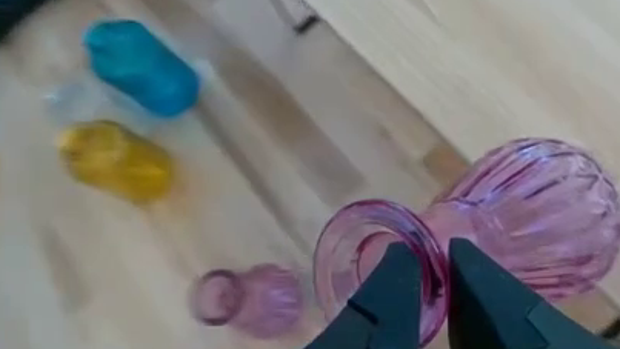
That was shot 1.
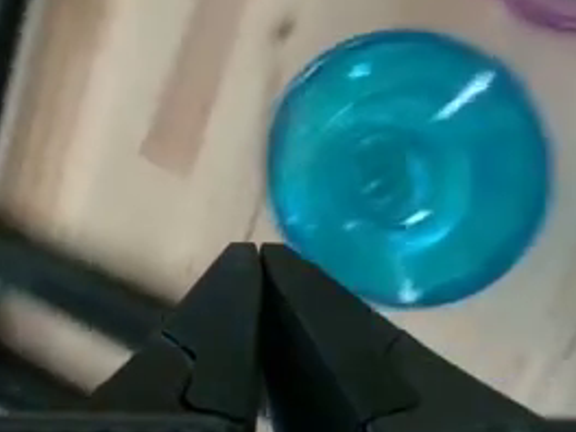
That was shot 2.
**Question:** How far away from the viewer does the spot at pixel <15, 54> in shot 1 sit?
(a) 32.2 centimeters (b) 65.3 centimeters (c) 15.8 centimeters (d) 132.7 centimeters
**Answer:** b

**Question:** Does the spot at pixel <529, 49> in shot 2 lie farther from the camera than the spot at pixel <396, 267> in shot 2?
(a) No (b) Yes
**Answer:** b

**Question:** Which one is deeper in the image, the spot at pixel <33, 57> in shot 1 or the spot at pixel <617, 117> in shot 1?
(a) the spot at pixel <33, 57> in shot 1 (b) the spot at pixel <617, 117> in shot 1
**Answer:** a

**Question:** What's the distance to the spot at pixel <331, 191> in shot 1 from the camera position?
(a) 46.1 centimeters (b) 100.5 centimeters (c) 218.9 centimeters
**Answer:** a

